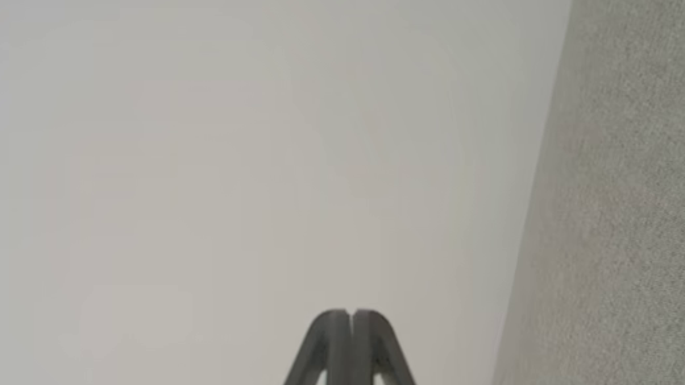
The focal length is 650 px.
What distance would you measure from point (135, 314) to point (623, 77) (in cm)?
50.5

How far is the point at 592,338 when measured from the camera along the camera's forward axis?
0.292 meters

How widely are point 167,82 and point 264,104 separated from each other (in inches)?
3.26

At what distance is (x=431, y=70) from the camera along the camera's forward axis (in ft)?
1.839

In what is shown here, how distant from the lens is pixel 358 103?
56.7 centimetres

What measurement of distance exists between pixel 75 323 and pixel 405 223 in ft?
1.111

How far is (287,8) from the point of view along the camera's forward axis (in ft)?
1.791

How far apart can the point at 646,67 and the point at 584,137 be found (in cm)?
6.2

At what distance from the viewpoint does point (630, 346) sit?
255 millimetres

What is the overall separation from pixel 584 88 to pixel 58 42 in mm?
429

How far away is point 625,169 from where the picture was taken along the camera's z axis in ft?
0.872

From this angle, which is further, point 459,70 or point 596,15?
point 459,70

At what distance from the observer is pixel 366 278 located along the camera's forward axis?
2.022 ft

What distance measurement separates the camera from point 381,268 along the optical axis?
617mm

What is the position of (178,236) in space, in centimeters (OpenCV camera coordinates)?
(-15.2, 4.2, 60.1)

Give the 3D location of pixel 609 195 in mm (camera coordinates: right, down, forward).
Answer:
(115, 2, 280)

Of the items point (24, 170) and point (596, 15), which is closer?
point (596, 15)

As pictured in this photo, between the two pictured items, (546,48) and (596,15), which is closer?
(596,15)

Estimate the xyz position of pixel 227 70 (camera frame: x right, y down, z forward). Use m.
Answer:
(-0.098, -0.102, 0.555)

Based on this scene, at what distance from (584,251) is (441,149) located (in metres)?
0.285

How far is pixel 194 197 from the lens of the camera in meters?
0.588
